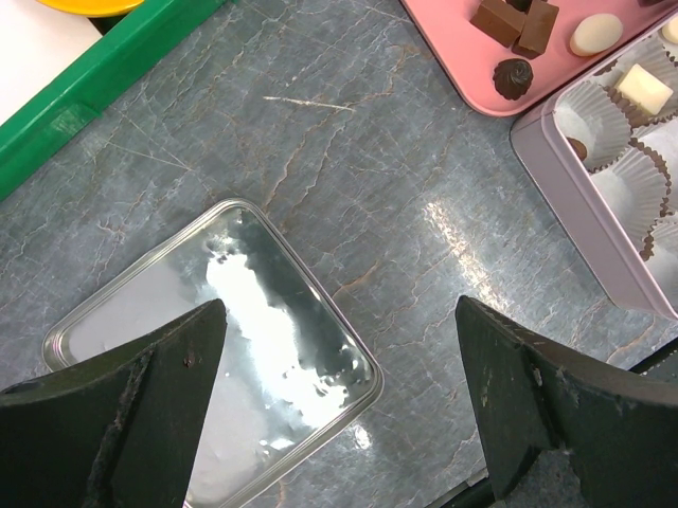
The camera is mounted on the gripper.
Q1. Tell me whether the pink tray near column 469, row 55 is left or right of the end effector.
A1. Right

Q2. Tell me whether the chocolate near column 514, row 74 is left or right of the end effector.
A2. Right

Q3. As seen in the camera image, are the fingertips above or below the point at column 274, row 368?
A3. Above

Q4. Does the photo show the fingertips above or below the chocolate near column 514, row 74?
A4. Below

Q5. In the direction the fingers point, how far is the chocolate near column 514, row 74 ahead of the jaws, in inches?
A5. 8.4 in

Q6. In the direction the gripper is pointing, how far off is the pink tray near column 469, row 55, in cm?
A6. 23.3 cm

